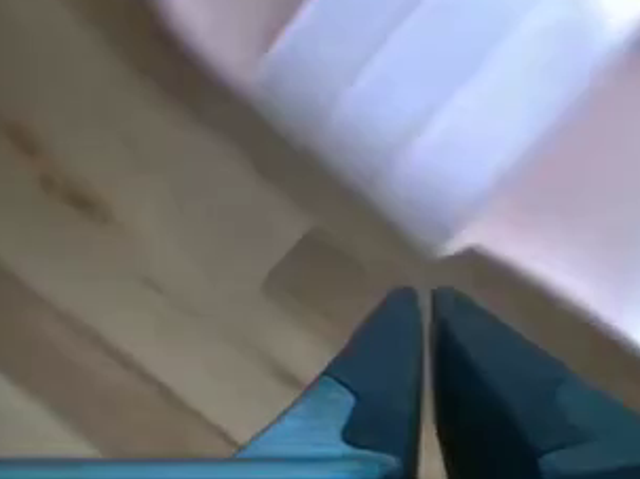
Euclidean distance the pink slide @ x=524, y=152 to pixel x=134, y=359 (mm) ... 173
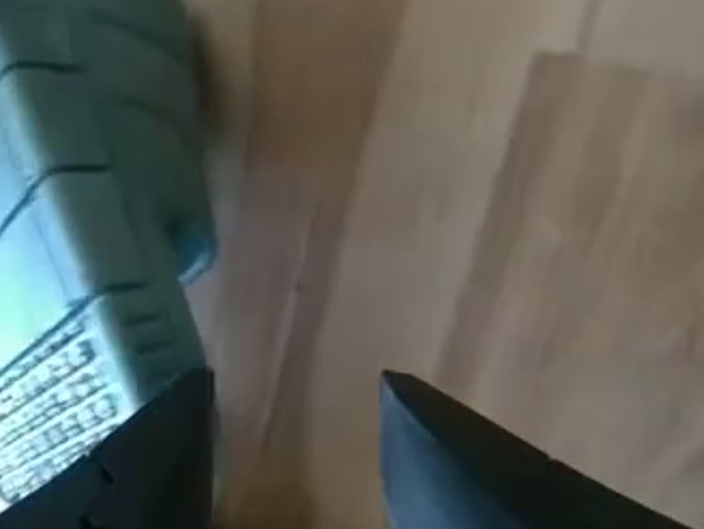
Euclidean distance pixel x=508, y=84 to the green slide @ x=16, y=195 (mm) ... 104
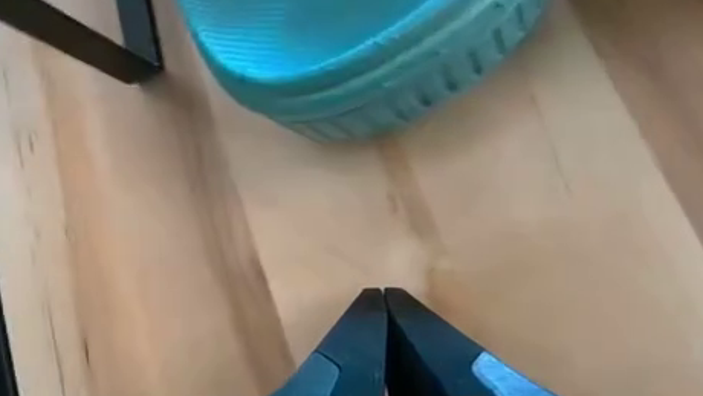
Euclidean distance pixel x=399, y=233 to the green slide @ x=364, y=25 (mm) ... 46
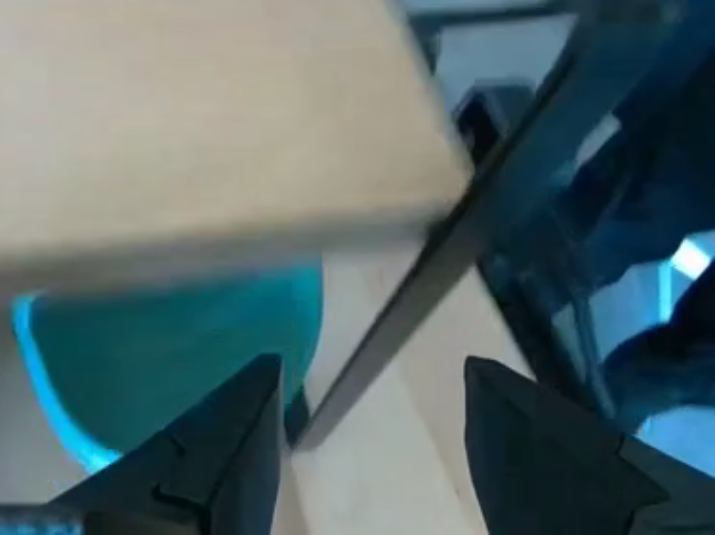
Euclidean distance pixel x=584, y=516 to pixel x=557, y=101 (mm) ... 56
